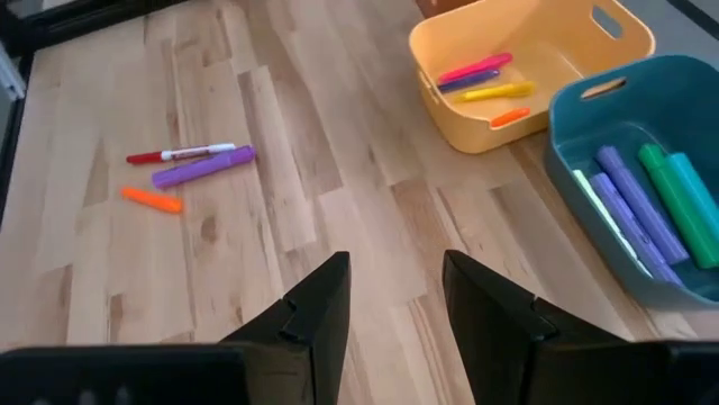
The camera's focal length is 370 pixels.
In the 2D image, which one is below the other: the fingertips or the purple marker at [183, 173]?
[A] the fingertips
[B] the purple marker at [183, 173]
[A] the fingertips
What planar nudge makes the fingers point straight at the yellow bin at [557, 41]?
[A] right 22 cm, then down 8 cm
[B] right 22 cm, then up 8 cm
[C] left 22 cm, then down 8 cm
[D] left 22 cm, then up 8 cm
[B] right 22 cm, then up 8 cm
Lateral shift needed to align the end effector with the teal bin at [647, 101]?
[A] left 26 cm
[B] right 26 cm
[B] right 26 cm
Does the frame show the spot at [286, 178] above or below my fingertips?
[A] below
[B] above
[B] above
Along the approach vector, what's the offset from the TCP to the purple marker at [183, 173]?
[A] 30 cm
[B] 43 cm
[A] 30 cm
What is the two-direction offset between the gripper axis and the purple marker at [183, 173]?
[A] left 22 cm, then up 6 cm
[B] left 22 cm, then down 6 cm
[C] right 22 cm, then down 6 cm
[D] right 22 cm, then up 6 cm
[B] left 22 cm, then down 6 cm
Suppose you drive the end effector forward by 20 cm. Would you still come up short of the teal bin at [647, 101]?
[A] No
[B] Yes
[B] Yes
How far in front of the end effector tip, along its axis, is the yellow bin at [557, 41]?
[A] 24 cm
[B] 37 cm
[B] 37 cm
